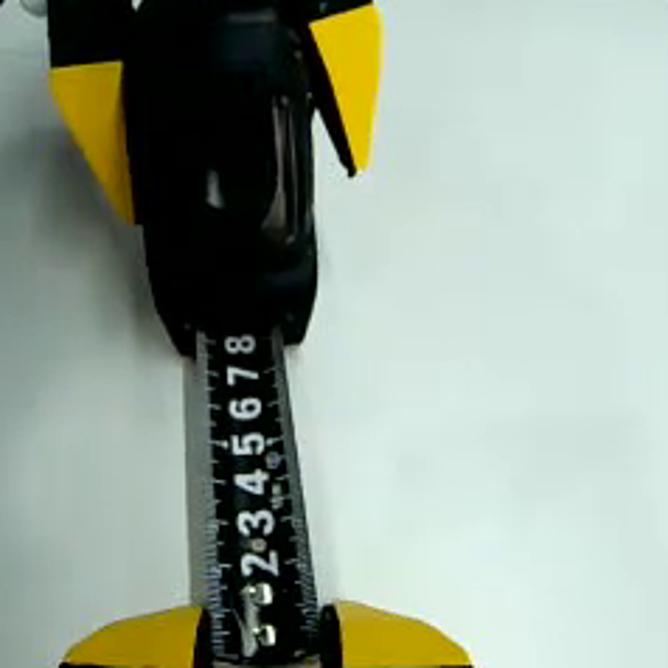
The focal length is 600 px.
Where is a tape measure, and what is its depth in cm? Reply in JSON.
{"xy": [256, 582], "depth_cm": 11.7}
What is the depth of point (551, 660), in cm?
11.4
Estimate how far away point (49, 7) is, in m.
0.140
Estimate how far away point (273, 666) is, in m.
0.110
